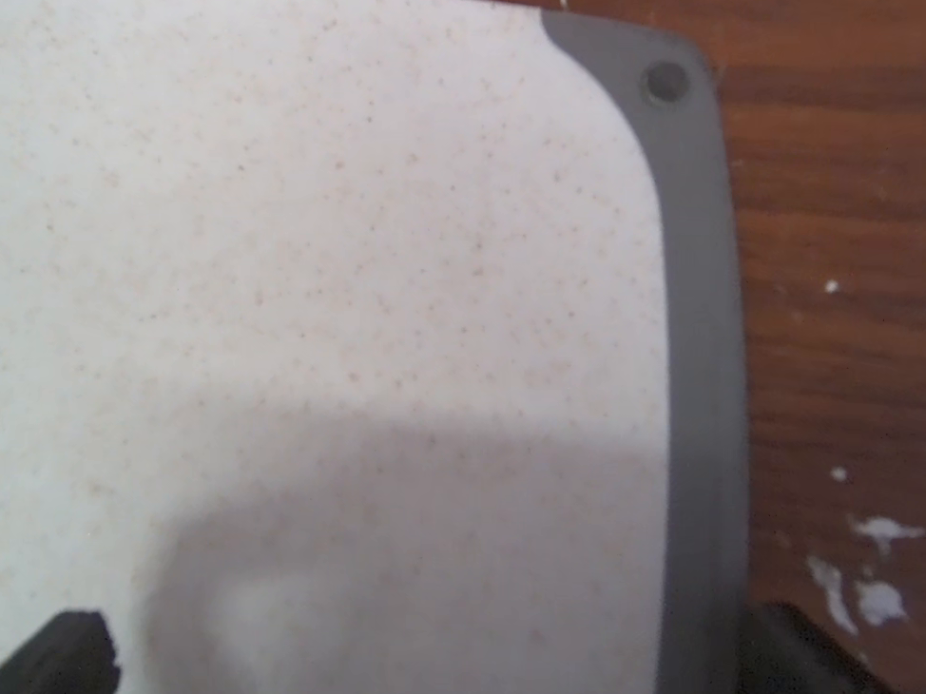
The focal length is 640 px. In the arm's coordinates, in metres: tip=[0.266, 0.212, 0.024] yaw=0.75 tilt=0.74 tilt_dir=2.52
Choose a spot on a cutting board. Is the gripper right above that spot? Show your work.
Cutting board: at (9, 279)
Going straight down, the gripper lands at: (412, 611)
Error right in the picture ~ -0.078 m
Error up in the picture ~ 0.052 m
Picture right, in the arm's axes = (cos(yaw), sin(yaw)) = (cos(0.75), sin(0.75)) = (0.732, 0.682)
Picture up, in the arm's axes = (-sin(yaw), cos(yaw)) = (-0.682, 0.732)
Move = error right * picture right + error up * picture up = -0.078 * (0.732, 0.682) + 0.052 * (-0.682, 0.732) = (-0.093, -0.015) m
Target = tip + move = (0.266, 0.212) + (-0.093, -0.015) = (0.173, 0.197) m
Distance to move = sqrt((-0.093)**2 + (-0.015)**2) = 0.094 m
Lined up (within 0.02 m)? 0.094 >= 0.02, so no
